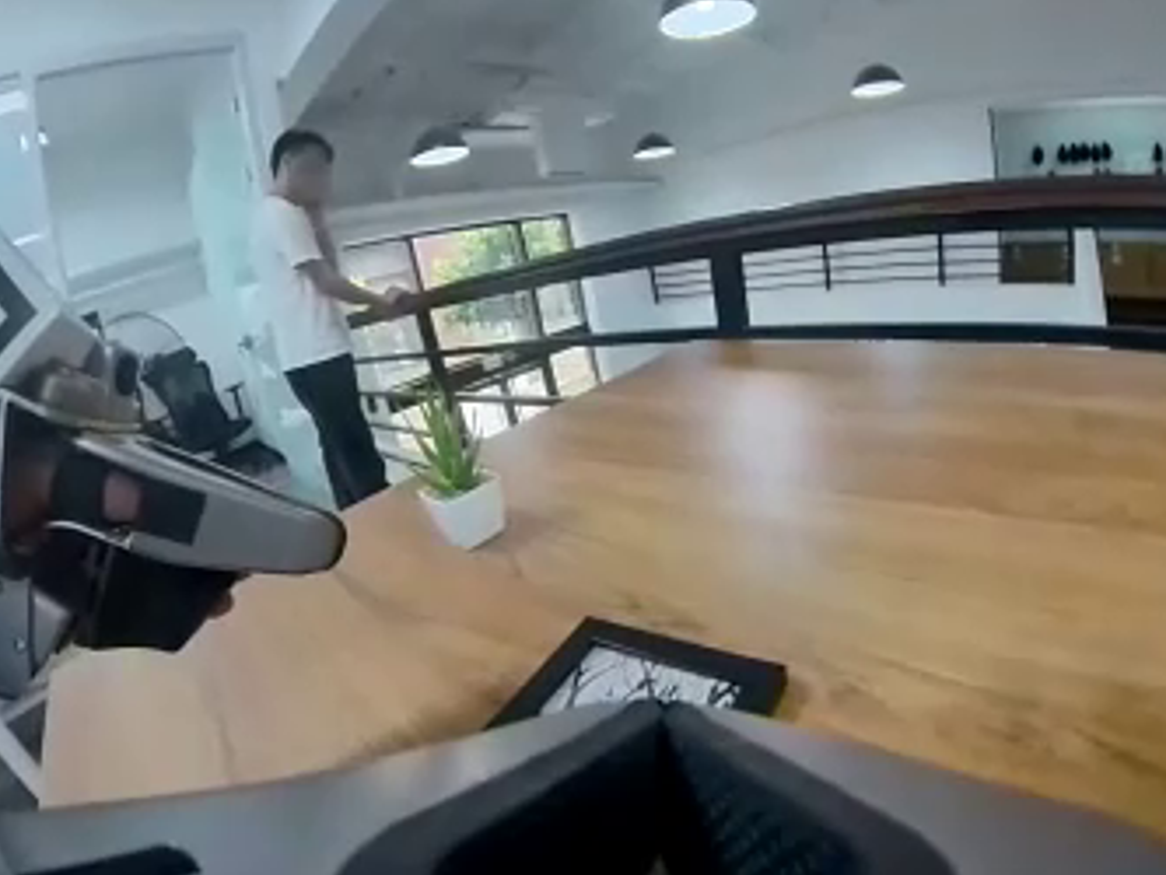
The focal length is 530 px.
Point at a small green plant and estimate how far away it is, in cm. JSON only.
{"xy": [449, 463], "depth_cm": 38.0}
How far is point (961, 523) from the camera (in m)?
0.312
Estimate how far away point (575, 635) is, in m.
0.261
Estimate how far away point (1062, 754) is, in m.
0.159
